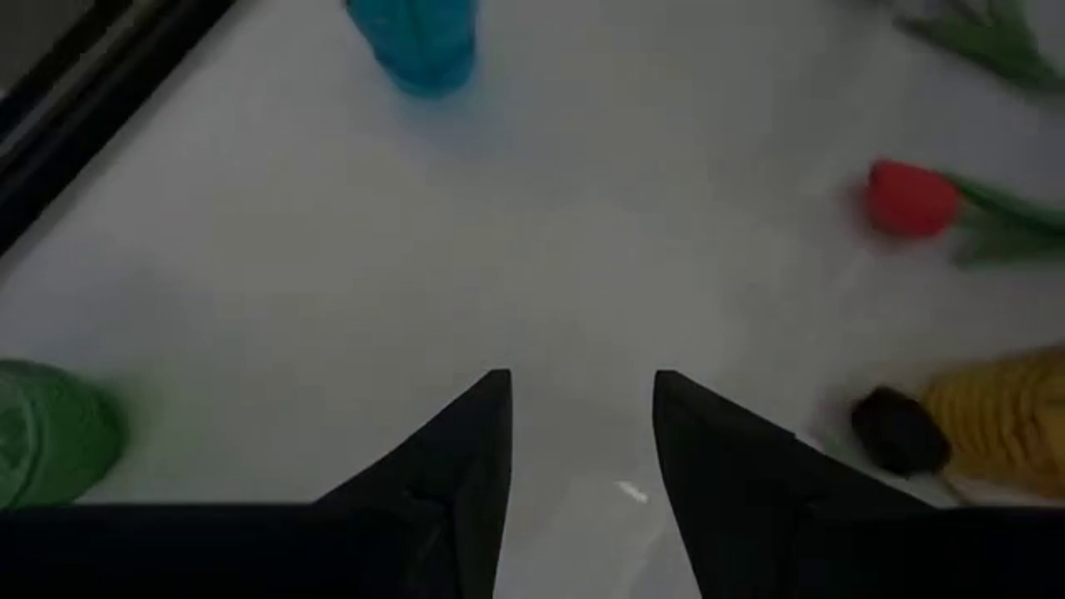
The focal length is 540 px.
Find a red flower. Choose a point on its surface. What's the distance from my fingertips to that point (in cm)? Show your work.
Where the fingertips would meet: pixel (586, 399), depth ≈ 11.0 cm
Red flower: pixel (911, 198), depth ≈ 27.7 cm
Ahead = object depth - fingertip depth = 27.7 - 11.0 = 16.7 cm
Right of the fingertips ≈ 18.5 cm
Down from the fingertips ≈ -7.4 cm
Distance = sqrt(ahead^2 + right^2 + down^2) = sqrt(16.7^2 + 18.5^2 + (-7.4)^2) = 26.0 cm
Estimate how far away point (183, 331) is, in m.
0.282
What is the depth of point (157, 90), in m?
0.307
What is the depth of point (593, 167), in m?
0.302
